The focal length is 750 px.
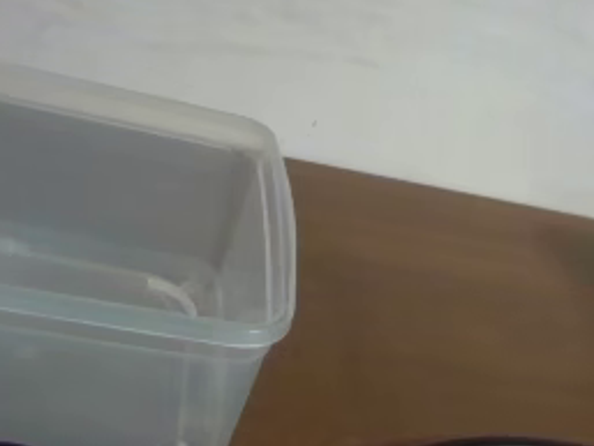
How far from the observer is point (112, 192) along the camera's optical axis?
40.6 centimetres

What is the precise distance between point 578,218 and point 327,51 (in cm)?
29.2

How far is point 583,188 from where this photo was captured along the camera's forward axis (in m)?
0.694

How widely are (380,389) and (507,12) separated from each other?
0.351m

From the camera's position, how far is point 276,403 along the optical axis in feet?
1.221

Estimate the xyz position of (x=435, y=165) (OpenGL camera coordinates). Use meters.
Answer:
(0.123, 0.051, -0.665)

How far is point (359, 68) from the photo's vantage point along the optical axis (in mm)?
614

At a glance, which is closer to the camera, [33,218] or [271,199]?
[271,199]

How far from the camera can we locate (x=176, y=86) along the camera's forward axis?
60.3cm

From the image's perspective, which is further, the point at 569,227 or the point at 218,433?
the point at 569,227

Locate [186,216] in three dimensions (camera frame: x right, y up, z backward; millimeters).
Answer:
(-60, 3, -411)

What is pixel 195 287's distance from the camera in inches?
16.64

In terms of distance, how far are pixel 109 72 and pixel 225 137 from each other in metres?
0.246

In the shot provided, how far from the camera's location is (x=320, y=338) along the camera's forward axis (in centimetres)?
42.9

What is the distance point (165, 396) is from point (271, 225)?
0.293ft

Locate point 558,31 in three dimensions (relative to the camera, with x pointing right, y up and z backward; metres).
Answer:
(0.214, 0.157, -0.619)

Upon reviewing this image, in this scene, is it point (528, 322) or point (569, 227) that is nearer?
point (528, 322)

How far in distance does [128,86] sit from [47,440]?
39.2 centimetres

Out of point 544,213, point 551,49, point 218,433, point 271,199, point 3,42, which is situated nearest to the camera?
point 218,433

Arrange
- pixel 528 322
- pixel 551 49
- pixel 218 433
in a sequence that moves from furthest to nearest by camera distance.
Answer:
1. pixel 551 49
2. pixel 528 322
3. pixel 218 433

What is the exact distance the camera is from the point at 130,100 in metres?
0.393

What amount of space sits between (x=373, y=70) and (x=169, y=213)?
271mm

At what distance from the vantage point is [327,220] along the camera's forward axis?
0.563 metres
